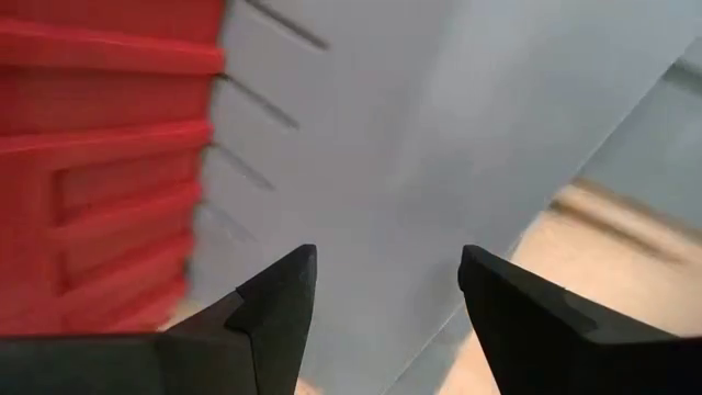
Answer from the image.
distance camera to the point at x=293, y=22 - 0.131 m.
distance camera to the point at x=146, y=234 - 0.160 m.
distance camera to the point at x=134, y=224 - 0.151 m.
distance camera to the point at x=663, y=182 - 0.098 m.
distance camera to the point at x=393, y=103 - 0.124 m.
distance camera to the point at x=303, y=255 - 0.098 m.
